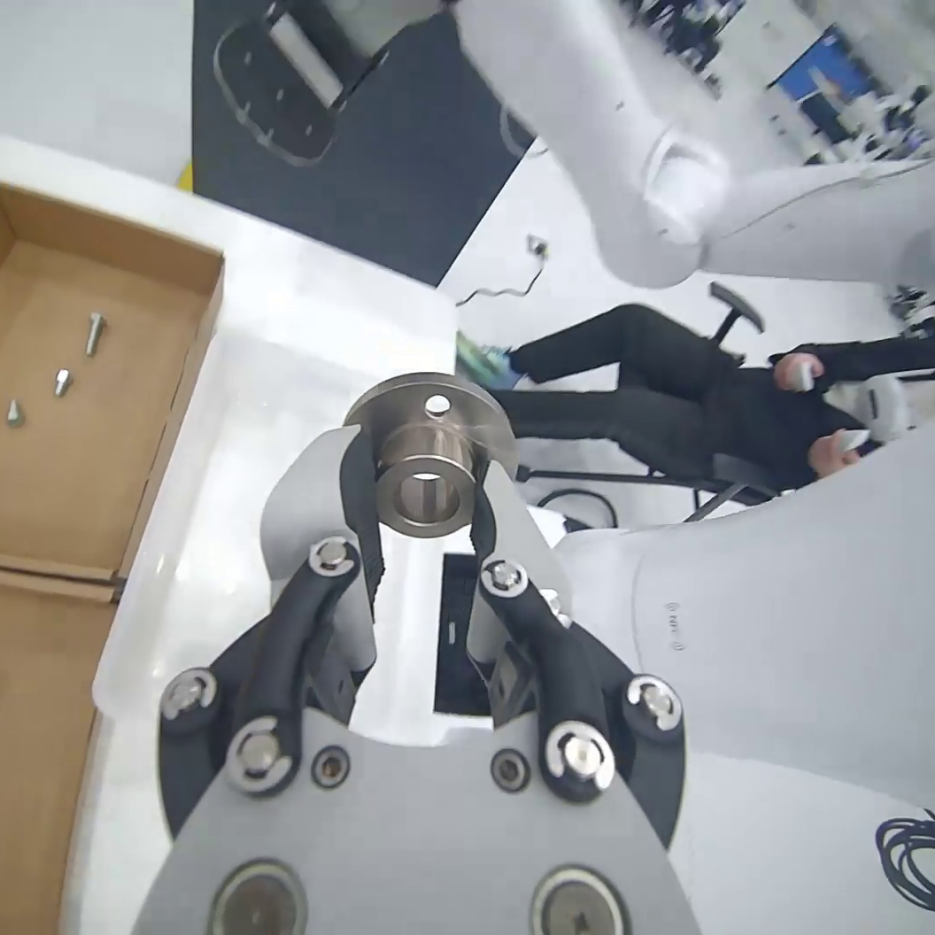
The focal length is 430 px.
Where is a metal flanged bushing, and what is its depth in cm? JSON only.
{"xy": [432, 427], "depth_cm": 13.6}
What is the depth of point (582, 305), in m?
1.954
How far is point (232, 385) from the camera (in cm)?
44.3
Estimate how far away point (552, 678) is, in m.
0.071
